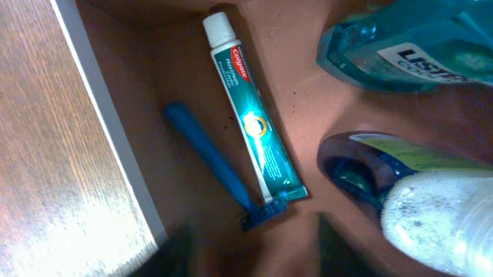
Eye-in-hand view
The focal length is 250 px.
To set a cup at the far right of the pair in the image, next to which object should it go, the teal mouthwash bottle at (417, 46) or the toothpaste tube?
The teal mouthwash bottle
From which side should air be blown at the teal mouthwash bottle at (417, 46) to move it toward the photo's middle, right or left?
Right
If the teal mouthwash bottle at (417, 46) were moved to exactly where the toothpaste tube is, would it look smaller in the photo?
Yes
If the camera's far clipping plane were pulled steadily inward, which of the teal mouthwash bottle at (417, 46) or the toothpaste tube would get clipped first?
The toothpaste tube
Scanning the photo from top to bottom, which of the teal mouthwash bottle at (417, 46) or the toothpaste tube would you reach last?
The toothpaste tube
